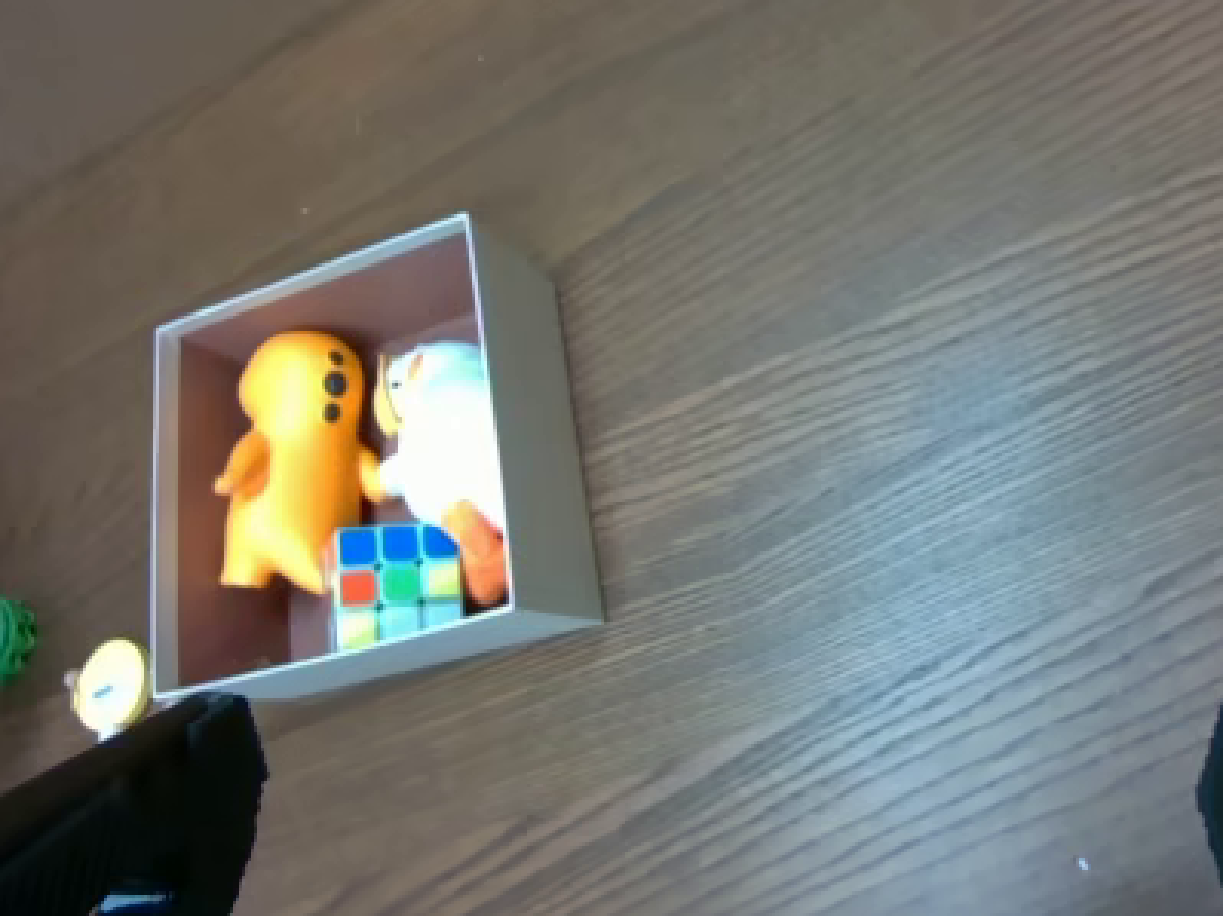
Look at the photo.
Input: Suppose the image were accidentally flipped left-to-right. On which side of centre would the multicoloured plastic puzzle cube at 393,562 then be, right or left?
Output: Right.
Input: In a selfie-style mirrored version of this photo, is the multicoloured plastic puzzle cube at 393,562 on the left side?
Output: No.
